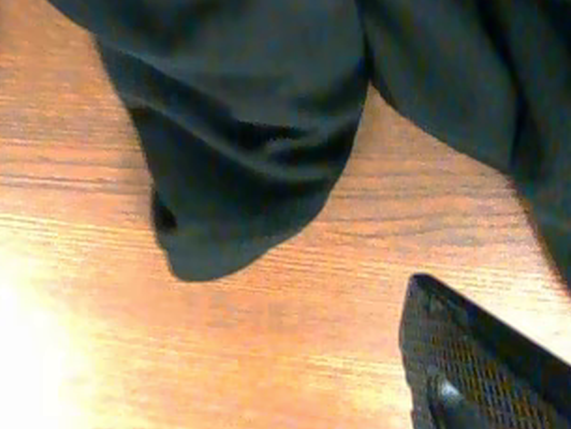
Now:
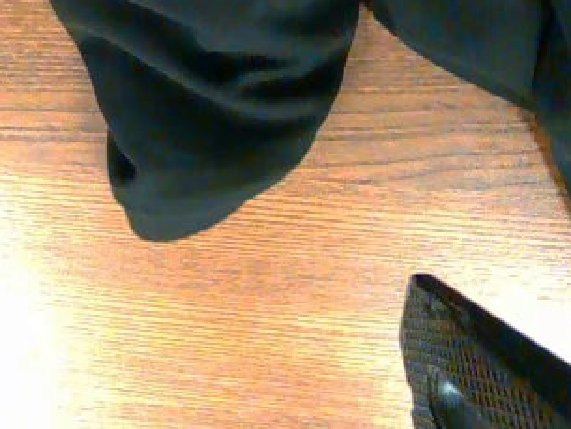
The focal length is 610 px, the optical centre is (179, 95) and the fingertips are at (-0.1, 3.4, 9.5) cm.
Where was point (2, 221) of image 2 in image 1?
[54, 261]
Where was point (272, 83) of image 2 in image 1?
[293, 150]
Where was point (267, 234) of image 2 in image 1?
[286, 279]
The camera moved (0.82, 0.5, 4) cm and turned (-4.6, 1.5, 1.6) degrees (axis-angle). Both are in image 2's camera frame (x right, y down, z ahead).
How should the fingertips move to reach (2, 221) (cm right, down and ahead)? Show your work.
In image 1: (54, 261)
Lens distortion: small
Without the rotation = (54, 261) rotated by (4.6, -1.5, -1.6) degrees = (44, 214)
Disparity in x = 44 − 2 = 42 px
Pixels from centre = 44 − 179 = -135 px
Depth = (focal length × move right − pixels from centre × move ahead) ÷ disparity = (610 × 0.82 − (-135) × 4) ÷ 42 = (500.2 − (-540)) ÷ 42 = 1040.2 ÷ 42 = 24.8 cm
Right of the camera = (x − centre x) × depth ÷ focal length = (2 − 179) × 24.8 ÷ 610 = -7.2 cm
Down from the camera = (y − centre y) × depth ÷ focal length = (221 − 95) × 24.8 ÷ 610 = 5.1 cm
Offset = (right, down, depth) − fingertips = (-7.2, 5.1, 24.8) − (-0.1, 3.4, 9.5) = (-7.1, 1.7, 15.3) cm
Would closing now pinch that exact spot? no
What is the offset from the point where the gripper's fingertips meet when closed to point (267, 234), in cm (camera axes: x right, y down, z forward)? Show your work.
In image 1: (286, 279)
Lens distortion: small, but the shift is too small to rely on once the turn is undone
Estimated depth ≈ 23.1 cm
Right of the camera = (x − centre x) × depth ÷ focal length = (267 − 179) × 23.1 ÷ 610 = 3.3 cm
Down from the camera = (y − centre y) × depth ÷ focal length = (234 − 95) × 23.1 ÷ 610 = 5.3 cm
Offset = (right, down, depth) − fingertips = (3.3, 5.3, 23.1) − (-0.1, 3.4, 9.5) = (3.4, 1.9, 13.6) cm
Would closing now pinch that exact spot? no
